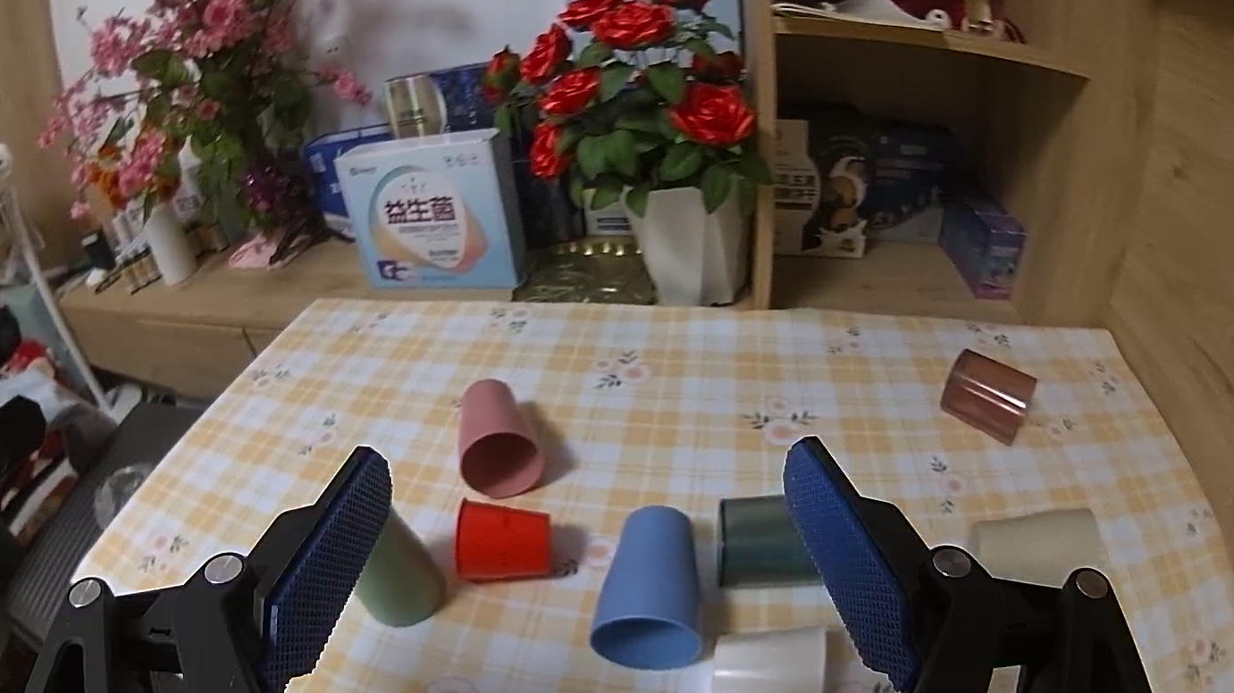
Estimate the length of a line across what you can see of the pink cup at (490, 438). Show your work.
True span ≈ 11.0 cm
Edges: (468, 386), (515, 495)
Apparent span = sqrt((515 - 468)^2 + (495 - 386)^2) = 119 px
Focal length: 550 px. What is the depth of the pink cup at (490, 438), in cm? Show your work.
Distance = focal length * true span / apparent span = 550 * 11.0 / 119 = 50.8 cm
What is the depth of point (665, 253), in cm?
68.2
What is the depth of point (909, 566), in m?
0.069
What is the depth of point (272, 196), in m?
1.045
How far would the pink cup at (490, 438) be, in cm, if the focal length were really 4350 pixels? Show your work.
Distance = focal length * true span / apparent span = 4350 * 11.0 / 119 = 402.1 cm
